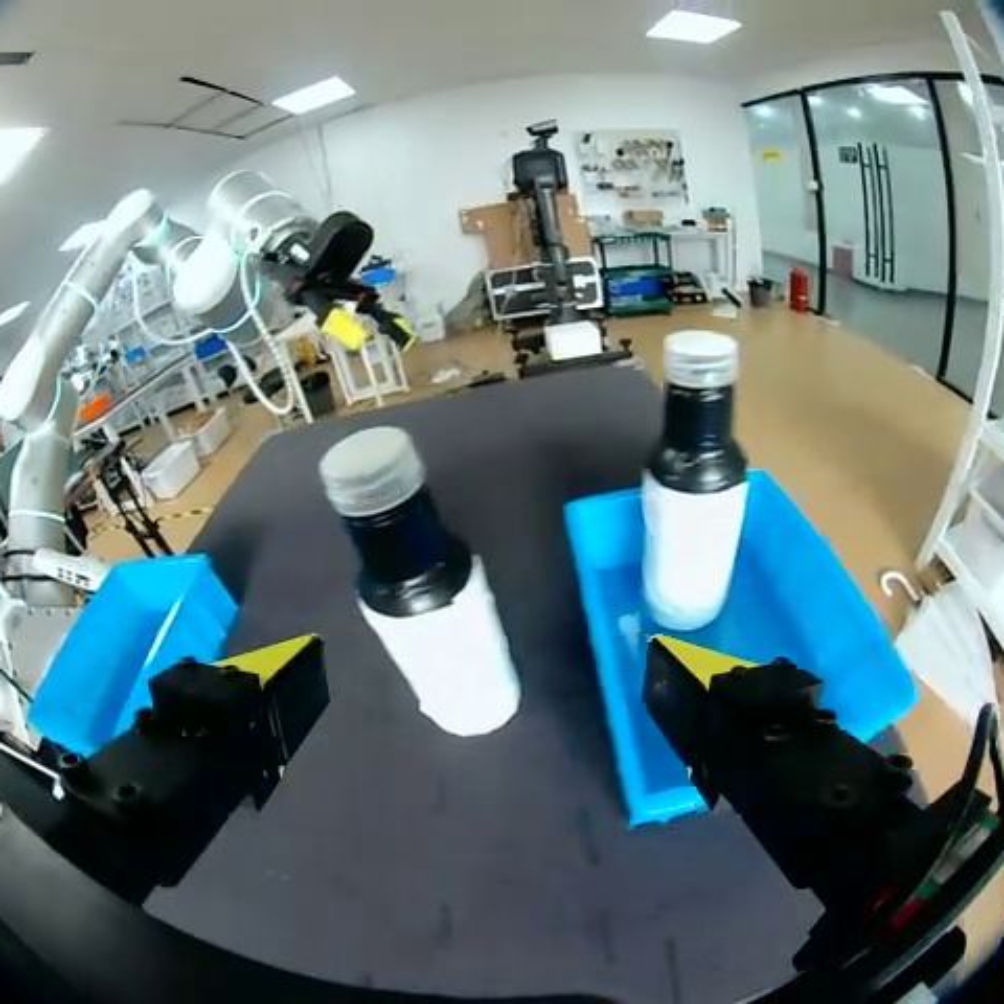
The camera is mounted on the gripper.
**I'd like to know the width of the bottle seen at (425, 597). Use m.**
0.060 m

**Estimate how far from the lens the cap seen at (373, 471) is. Use m.**
0.161 m

